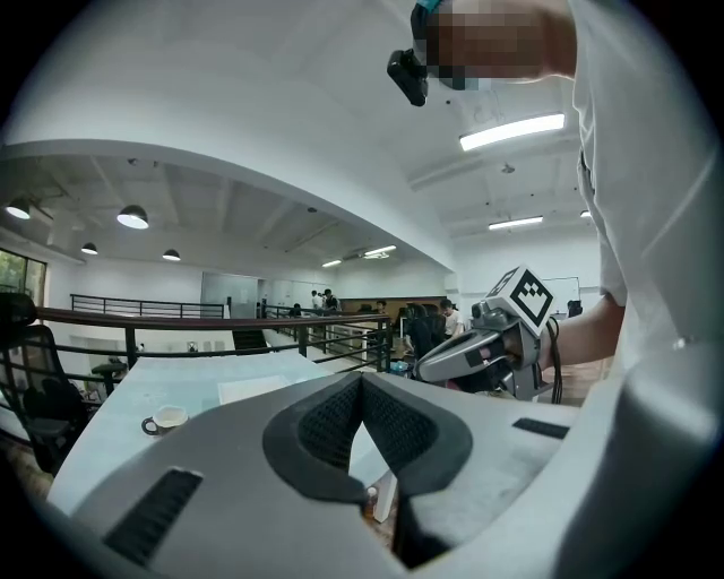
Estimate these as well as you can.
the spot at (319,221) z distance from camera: 4.69 m
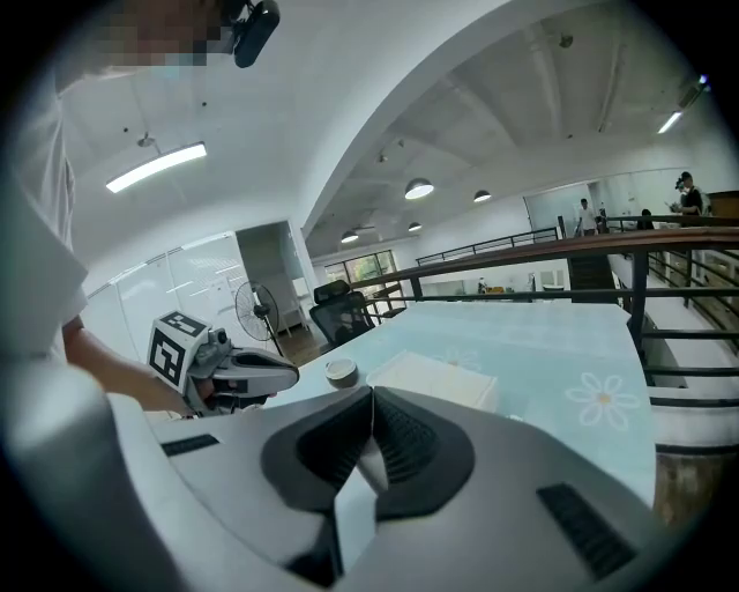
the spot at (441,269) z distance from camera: 1.05 m
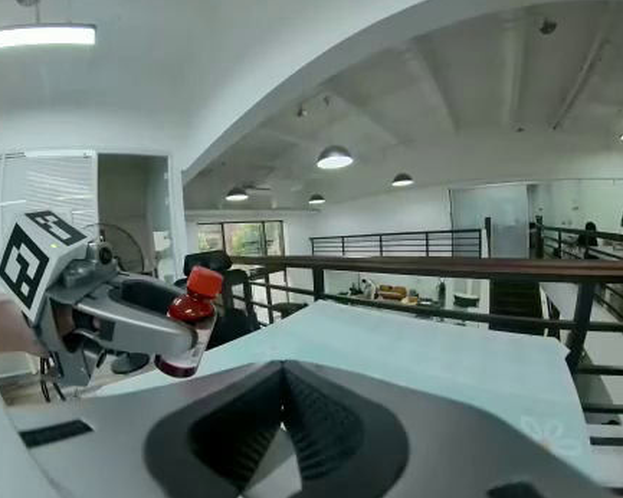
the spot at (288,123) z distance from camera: 4.08 m
